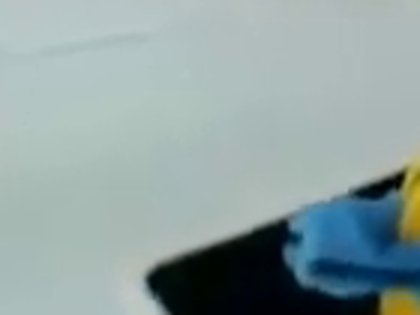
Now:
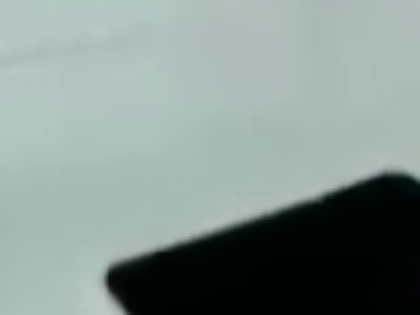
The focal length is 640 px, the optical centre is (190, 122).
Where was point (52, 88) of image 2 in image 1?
[74, 87]
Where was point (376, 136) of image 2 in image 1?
[396, 129]
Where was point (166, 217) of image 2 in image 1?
[193, 214]
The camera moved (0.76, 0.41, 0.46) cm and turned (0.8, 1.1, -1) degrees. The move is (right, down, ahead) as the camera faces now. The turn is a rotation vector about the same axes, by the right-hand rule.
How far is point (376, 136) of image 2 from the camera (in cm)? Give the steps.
In image 1: (396, 129)
Lens distortion: too large to triangulate
Depth ~ 48.0 cm
